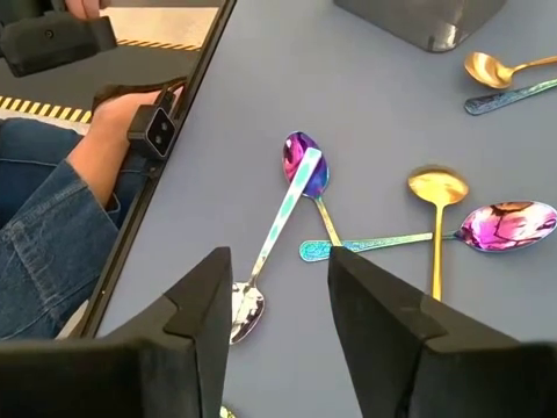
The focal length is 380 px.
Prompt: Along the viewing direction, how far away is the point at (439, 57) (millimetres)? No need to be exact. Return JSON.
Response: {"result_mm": 439}

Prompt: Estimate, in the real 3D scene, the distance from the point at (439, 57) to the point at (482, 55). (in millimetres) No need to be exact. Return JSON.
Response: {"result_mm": 46}

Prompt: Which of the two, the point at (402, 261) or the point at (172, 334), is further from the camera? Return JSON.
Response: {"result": "point at (402, 261)"}

